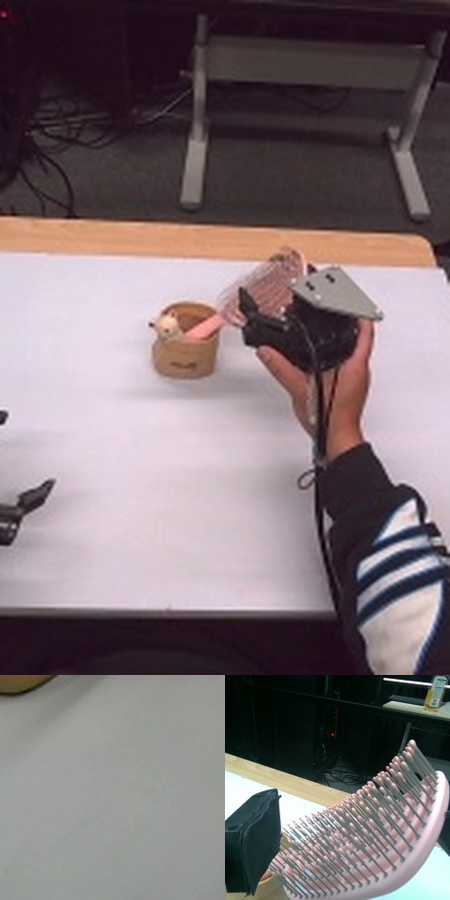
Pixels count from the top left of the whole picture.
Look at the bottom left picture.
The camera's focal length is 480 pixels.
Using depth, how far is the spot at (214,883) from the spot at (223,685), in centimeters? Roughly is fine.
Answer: 14
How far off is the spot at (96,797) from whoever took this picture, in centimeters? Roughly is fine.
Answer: 22
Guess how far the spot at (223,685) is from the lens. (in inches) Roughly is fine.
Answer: 11
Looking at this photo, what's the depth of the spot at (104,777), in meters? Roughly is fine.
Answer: 0.23
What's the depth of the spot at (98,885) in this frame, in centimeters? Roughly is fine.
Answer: 18
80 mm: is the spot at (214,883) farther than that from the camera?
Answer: yes
